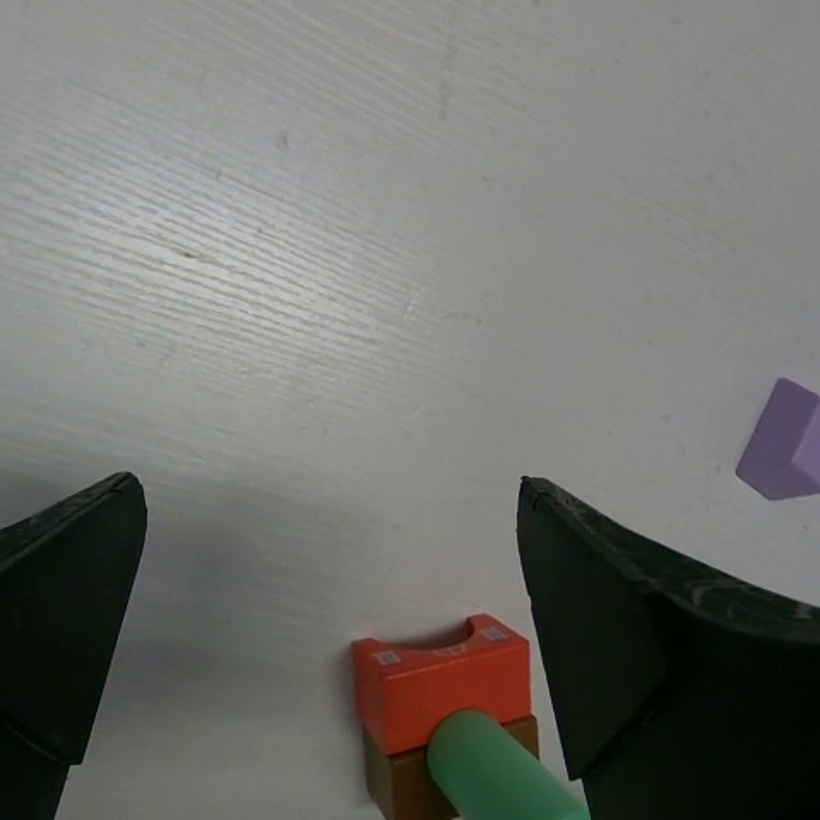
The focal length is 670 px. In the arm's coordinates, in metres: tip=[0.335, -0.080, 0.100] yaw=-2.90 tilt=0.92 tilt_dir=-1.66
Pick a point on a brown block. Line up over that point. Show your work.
Brown block: pixel (404, 790)
Spot straight below the gripper: (239, 457)
Gap right in the image ≈ 0.051 m
Gap up in the image ≈ -0.116 m
Image right, in the arm's axes = (cos(yaw), sin(yaw)) = (cos(-2.90), sin(-2.90)) = (-0.971, -0.239)
Image up, in the arm's axes = (-sin(yaw), cos(yaw)) = (0.239, -0.971)
Move = gap right × image right + gap up × image up = 0.051 × (-0.971, -0.239) + (-0.116) × (0.239, -0.971) = (-0.077, 0.100) m
New position = tip + move = (0.335, -0.080) + (-0.077, 0.100) = (0.258, 0.020) m
Length of the move = √((-0.077)² + 0.100²) = 0.126 m
Lined up before the move (within 0.02 m)? 0.126 ≥ 0.02, so no
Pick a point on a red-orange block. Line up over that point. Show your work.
Red-orange block: pixel (408, 687)
Spot straight below the gripper: (239, 457)
Gap right in the image ≈ 0.051 m
Gap up in the image ≈ -0.078 m
Image right, in the arm's axes = (cos(yaw), sin(yaw)) = (cos(-2.90), sin(-2.90)) = (-0.971, -0.239)
Image up, in the arm's axes = (-sin(yaw), cos(yaw)) = (0.239, -0.971)
Move = gap right × image right + gap up × image up = 0.051 × (-0.971, -0.239) + (-0.078) × (0.239, -0.971) = (-0.068, 0.064) m
New position = tip + move = (0.335, -0.080) + (-0.068, 0.064) = (0.267, -0.016) m
Length of the move = √((-0.068)² + 0.064²) = 0.093 m
Lined up before the move (within 0.02 m)? 0.093 ≥ 0.02, so no
